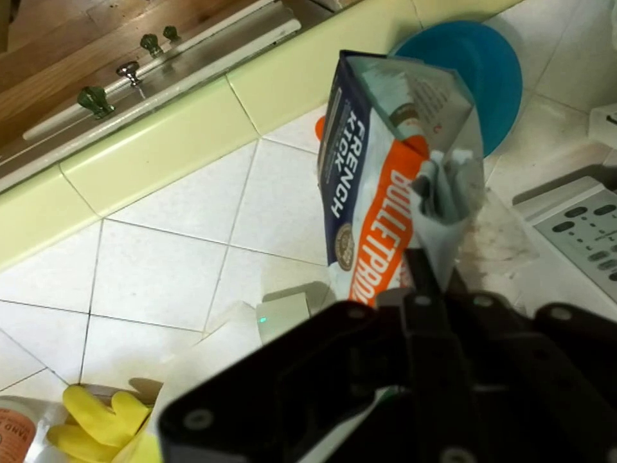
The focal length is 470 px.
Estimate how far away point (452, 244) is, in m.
0.15
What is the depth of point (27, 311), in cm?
44.2
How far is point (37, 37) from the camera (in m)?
1.10
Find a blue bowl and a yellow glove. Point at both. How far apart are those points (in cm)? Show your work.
Blue bowl: at (500, 90), depth ≈ 38.0 cm
Yellow glove: at (96, 421), depth ≈ 47.8 cm
Gap in the image plane ≈ 48.4 cm
Depth gap = 47.8 − 38.0 = 9.8 cm
Distance = √(gap in the image plane² + depth gap²) = √(48.4² + 9.8²) = 49.4 cm
